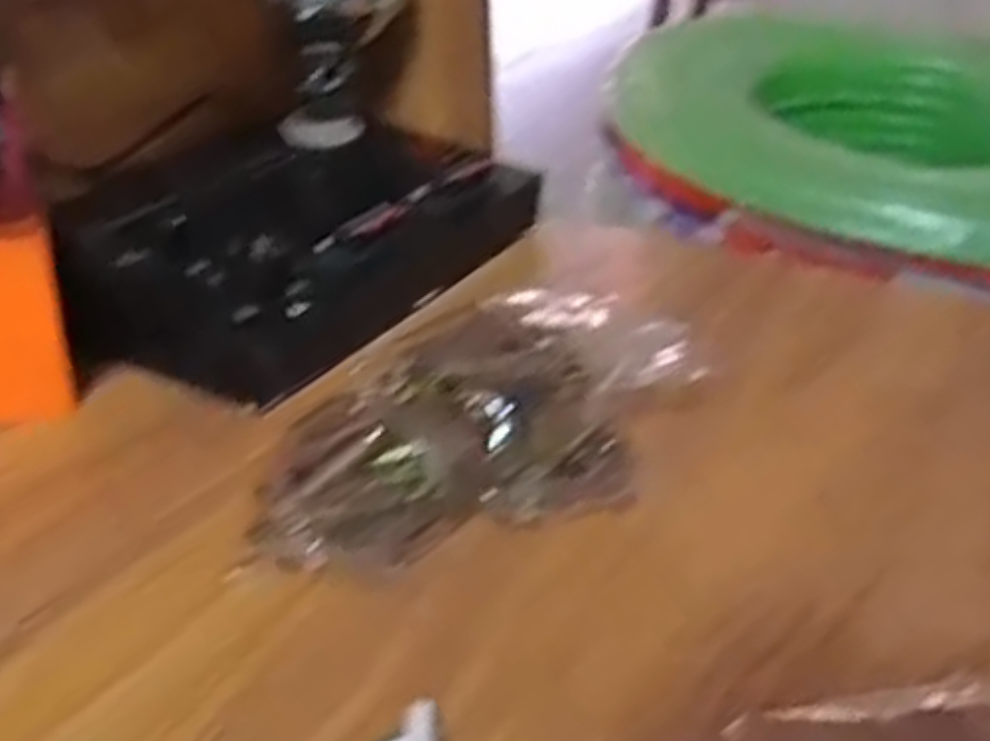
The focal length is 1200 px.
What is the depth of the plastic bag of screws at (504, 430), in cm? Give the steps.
Opposite edges: (257, 496), (706, 366)
True span ≈ 21.1 cm
Span in the image = √((706 − 257)² + (496 − 366)²) = 467 px
Distance from the camera = focal length × true span ÷ span in the image = 1200 × 21.1 ÷ 467 = 54.2 cm
